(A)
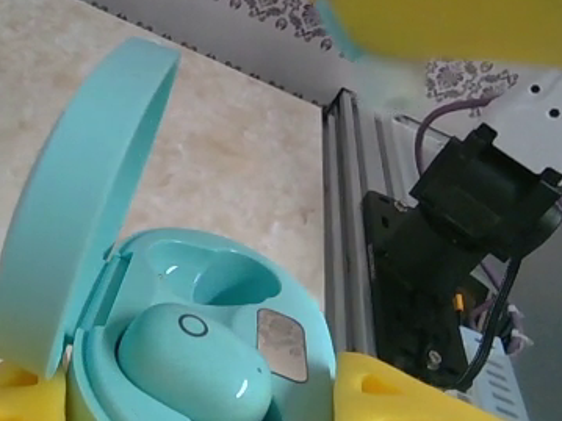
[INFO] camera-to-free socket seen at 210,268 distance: 0.114 meters
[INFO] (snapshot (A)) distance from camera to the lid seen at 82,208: 0.067 meters
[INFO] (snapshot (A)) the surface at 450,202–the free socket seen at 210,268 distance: 0.358 meters
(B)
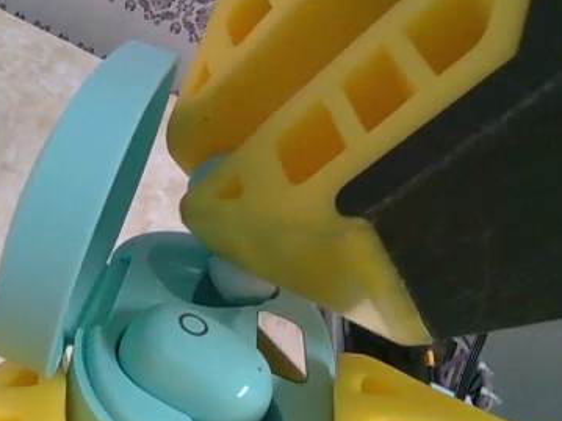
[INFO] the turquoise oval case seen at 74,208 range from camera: 0.066 meters
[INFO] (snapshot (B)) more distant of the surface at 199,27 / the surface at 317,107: The surface at 199,27
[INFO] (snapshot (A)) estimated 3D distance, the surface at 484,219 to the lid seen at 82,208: 0.405 meters
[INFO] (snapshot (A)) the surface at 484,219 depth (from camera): 0.440 meters
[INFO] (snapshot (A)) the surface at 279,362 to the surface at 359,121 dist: 0.650 meters
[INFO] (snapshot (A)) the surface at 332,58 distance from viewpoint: 0.745 meters
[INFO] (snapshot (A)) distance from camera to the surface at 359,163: 0.645 meters
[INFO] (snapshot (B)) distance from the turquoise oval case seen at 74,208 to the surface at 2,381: 0.027 meters
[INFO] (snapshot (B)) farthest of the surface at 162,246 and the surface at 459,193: The surface at 162,246
